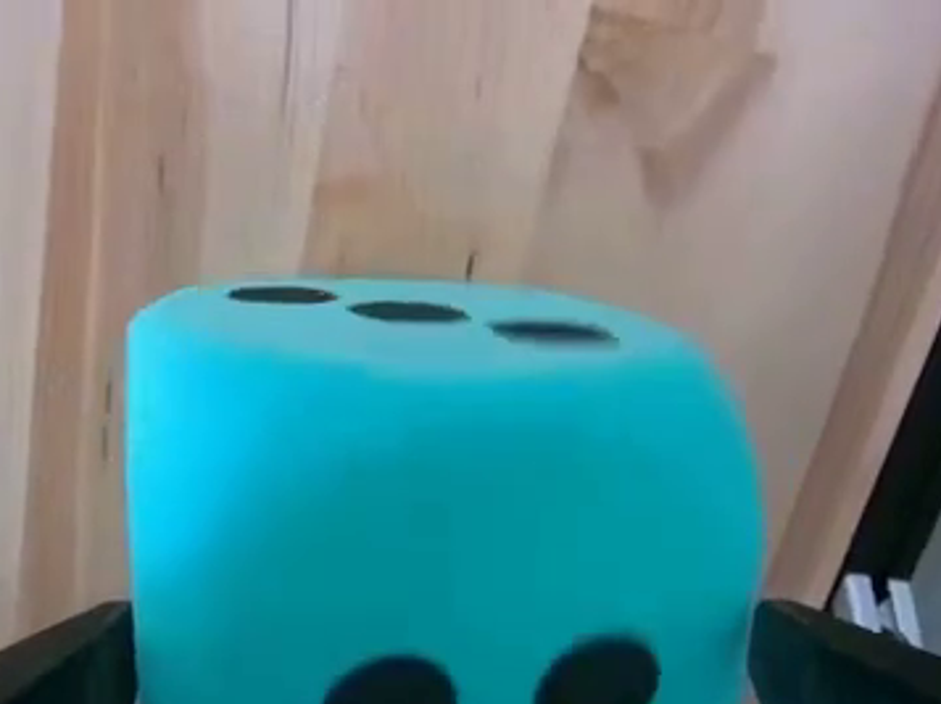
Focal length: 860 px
So how far away from us is the teal die in this picture?
A: 5.1 cm
B: 8.9 cm
Answer: B
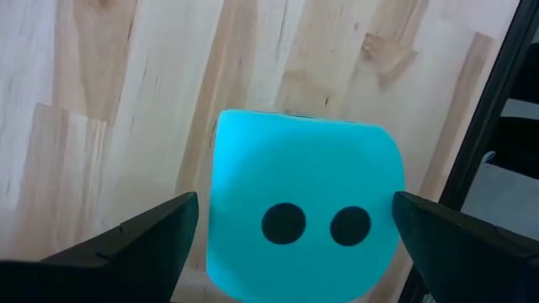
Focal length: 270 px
So how far away from us is the green die in this picture?
A: 9.9 cm
B: 15.5 cm
Answer: A
